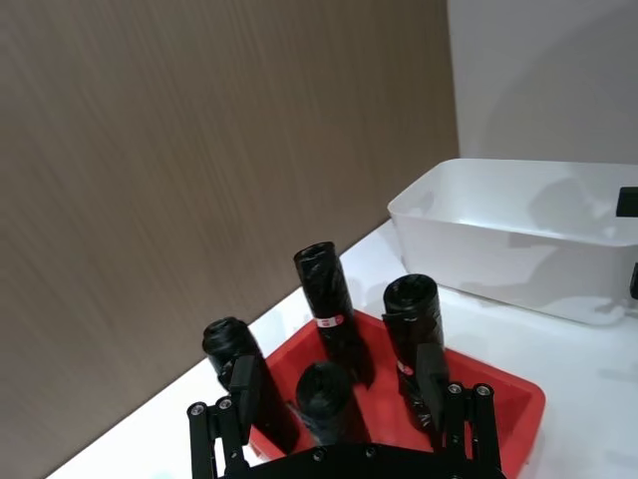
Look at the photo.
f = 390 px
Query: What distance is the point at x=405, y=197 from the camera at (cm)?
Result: 59.6 cm
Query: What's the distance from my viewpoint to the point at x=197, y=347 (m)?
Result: 0.558 m
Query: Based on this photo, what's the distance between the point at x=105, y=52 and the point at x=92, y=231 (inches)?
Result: 7.5 in
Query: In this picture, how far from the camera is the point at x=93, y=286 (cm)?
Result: 44.8 cm
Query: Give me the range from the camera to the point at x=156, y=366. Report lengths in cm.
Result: 52.1 cm
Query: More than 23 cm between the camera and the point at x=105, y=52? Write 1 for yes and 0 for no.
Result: 1
